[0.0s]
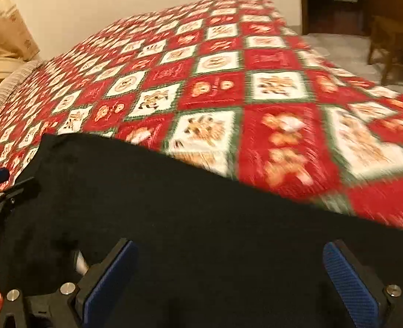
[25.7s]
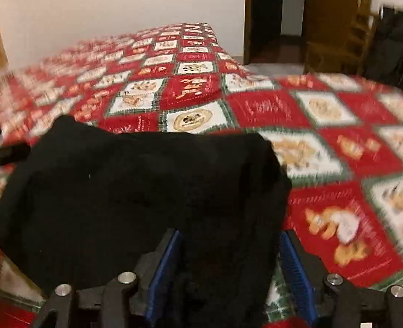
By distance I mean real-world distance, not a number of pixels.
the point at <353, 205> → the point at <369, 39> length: 1771 millimeters.
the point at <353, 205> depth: 158 millimeters.
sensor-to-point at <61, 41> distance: 1689 millimeters.
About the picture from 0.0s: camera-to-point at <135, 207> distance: 238 millimeters.
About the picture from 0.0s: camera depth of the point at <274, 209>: 192 millimeters.
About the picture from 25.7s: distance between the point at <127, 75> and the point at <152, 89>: 133 millimeters.
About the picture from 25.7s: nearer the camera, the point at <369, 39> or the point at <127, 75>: The point at <127, 75>.
